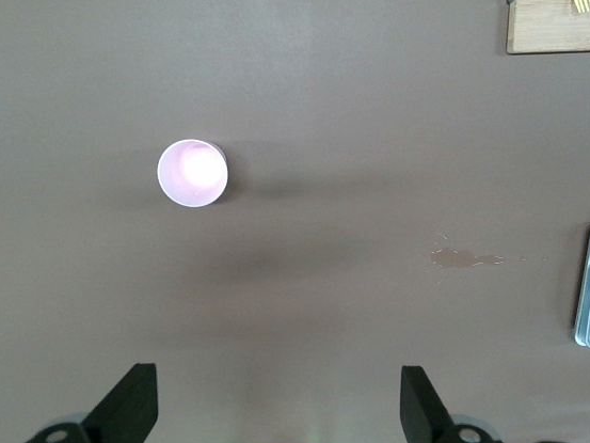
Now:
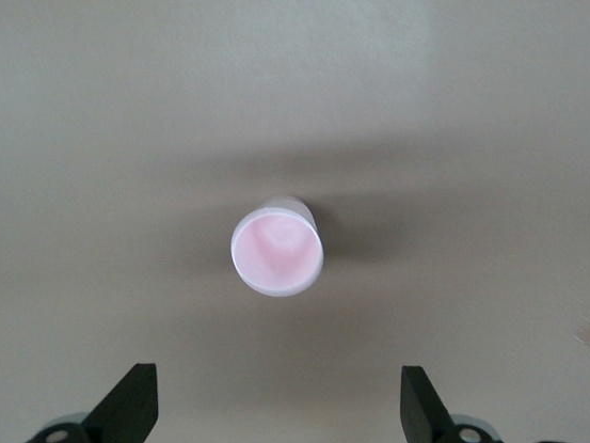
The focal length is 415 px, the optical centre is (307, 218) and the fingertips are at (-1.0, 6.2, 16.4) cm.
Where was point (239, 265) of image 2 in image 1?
[162, 181]
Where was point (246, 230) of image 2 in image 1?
[169, 152]
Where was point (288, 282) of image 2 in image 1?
[201, 195]
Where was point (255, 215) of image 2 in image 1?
[177, 143]
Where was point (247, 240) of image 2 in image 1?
[169, 161]
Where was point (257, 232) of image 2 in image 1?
[177, 155]
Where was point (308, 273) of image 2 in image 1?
[216, 187]
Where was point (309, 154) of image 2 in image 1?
[223, 107]
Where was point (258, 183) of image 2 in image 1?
[182, 129]
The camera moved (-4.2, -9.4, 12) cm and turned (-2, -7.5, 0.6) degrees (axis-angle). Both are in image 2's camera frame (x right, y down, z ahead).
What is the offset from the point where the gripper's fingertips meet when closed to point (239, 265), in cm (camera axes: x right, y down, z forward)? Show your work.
Match in image 1: (162, 181)
Lens distortion: small
With the camera's turn undone = (162, 181) rotated by (2, 7.5, -0.6) degrees = (220, 169)
Shift in y = 169 - 265 = -96 px
Pixels from centre = 169 - 218 = -49 px
Depth = (focal length * move down - pixels from centre * move ahead) / shift = (415 * (-9.4) - (-49) * 12) / (-96) = (-3901 - (-588)) / (-96) = -3313 / (-96) = 34.5 cm
Right of the camera = (x - centre x) * depth / focal length = (239 - 307) * 34.5 / 415 = -5.7 cm
Down from the camera = (y - centre y) * depth / focal length = (265 - 218) * 34.5 / 415 = 3.9 cm
From the fingertips = (right, down, depth) - fingertips = (-5.7, 3.9, 34.5) - (-1.0, 6.2, 16.4) = (-4.7, -2.3, 18.1) cm
Between the fingers? no
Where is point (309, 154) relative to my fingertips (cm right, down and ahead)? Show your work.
Match in image 1: (223, 107)
Lens distortion: small
With the camera's turn undone = (223, 107) rotated by (2, 7.5, -0.6) degrees = (277, 94)
Shift in y = 94 - 154 = -60 px
Pixels from centre = 94 - 218 = -124 px
Depth = (focal length * move down - pixels from centre * move ahead) / shift = (415 * (-9.4) - (-124) * 12) / (-60) = (-3901 - (-1488)) / (-60) = -2413 / (-60) = 40.2 cm
Right of the camera = (x - centre x) * depth / focal length = (309 - 307) * 40.2 / 415 = 0.2 cm
Down from the camera = (y - centre y) * depth / focal length = (154 - 218) * 40.2 / 415 = -6.2 cm
From the fingertips = (right, down, depth) - fingertips = (0.2, -6.2, 40.2) - (-1.0, 6.2, 16.4) = (1.2, -12.4, 23.8) cm
Between the fingers? no
